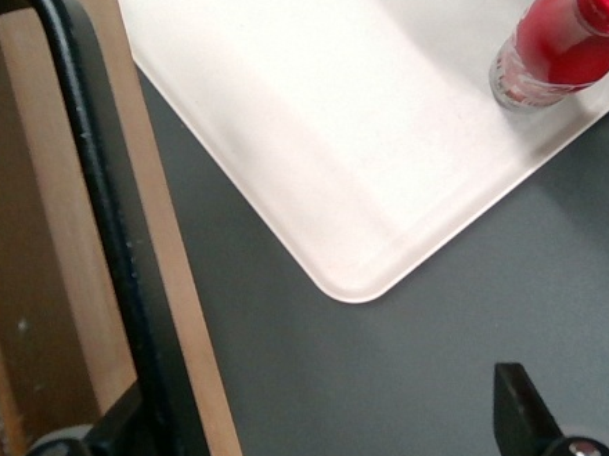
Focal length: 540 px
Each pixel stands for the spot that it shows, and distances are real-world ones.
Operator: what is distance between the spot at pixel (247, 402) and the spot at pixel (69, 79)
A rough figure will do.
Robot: Roughly 34 cm
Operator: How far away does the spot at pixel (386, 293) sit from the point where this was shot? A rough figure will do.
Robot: Roughly 39 cm
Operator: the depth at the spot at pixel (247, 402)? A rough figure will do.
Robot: Roughly 42 cm
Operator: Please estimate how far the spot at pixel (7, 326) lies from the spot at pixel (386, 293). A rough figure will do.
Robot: Roughly 29 cm
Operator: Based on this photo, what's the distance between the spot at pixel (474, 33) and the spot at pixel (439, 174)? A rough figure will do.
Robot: Roughly 10 cm
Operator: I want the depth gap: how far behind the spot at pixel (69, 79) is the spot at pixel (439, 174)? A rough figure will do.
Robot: Roughly 25 cm
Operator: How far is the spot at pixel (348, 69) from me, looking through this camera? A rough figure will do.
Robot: Roughly 38 cm
